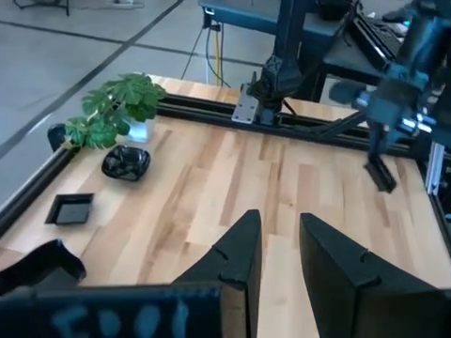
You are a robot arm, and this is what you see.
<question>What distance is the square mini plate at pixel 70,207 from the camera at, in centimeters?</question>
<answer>roughly 50.6 cm</answer>
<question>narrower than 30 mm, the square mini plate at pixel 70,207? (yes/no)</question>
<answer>no</answer>
